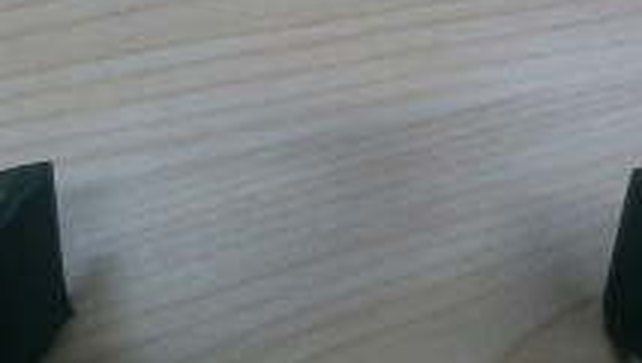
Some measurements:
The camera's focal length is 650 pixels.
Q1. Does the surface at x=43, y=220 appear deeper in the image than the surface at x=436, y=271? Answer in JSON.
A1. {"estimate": false}

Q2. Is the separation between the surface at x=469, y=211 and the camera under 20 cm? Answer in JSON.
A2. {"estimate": true}

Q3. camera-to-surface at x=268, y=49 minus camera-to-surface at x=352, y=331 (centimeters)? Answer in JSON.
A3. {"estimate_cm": 2.3}

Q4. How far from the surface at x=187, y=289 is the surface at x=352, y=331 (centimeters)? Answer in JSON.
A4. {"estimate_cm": 2.6}

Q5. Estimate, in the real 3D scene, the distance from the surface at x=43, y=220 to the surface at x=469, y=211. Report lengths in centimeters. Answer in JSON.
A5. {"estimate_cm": 6.6}

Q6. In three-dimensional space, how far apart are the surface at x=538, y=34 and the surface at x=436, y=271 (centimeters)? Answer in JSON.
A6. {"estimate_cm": 5.3}

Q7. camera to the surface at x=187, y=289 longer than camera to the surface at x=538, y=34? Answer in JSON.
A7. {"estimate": false}

